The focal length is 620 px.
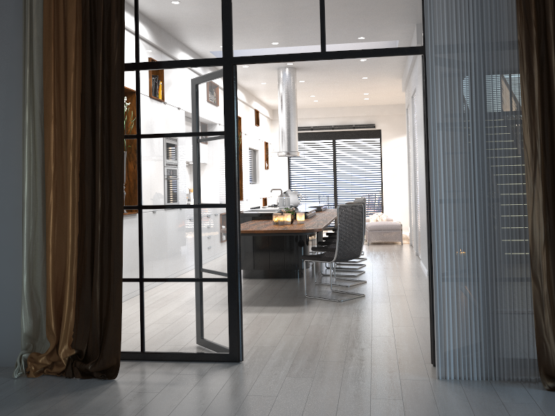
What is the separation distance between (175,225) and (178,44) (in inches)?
51.3

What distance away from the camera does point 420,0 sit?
4.12m

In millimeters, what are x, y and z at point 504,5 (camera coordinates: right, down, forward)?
(1420, -1264, 3796)

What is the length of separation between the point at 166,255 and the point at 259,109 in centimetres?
1075

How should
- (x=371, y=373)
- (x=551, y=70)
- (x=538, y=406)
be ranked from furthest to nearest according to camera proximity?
(x=371, y=373)
(x=551, y=70)
(x=538, y=406)

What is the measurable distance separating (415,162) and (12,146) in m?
7.37

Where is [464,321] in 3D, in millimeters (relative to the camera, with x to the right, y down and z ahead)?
(1161, 702, 3883)

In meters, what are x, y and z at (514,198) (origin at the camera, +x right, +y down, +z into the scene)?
(1.46, -0.06, 3.81)

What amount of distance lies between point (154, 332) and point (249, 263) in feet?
12.3

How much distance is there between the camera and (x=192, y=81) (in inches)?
172

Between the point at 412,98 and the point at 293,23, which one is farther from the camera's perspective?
the point at 412,98

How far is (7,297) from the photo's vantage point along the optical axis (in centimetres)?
442

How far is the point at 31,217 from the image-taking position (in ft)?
14.1

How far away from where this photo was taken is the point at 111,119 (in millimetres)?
4100

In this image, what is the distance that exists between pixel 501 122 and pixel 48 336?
3267 millimetres

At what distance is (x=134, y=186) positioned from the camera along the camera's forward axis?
4.48 m

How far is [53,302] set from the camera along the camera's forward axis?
166 inches

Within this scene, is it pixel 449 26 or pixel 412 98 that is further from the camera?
pixel 412 98

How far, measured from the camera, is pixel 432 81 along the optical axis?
389cm

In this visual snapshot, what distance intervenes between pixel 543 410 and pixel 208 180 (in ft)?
8.25

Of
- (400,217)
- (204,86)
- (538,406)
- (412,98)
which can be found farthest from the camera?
(400,217)

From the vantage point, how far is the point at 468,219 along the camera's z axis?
388 centimetres
